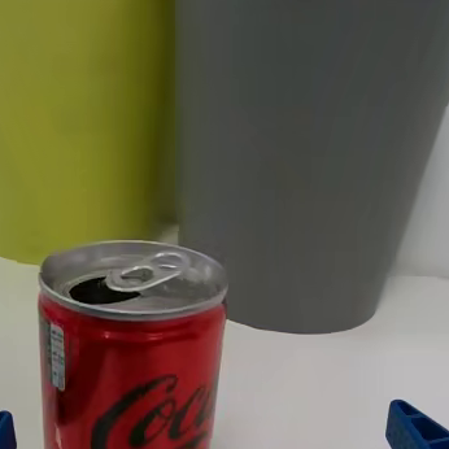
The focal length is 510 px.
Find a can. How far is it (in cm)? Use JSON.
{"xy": [129, 418], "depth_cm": 12.9}
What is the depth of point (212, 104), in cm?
30.0
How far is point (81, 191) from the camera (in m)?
0.395
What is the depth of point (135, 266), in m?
0.148
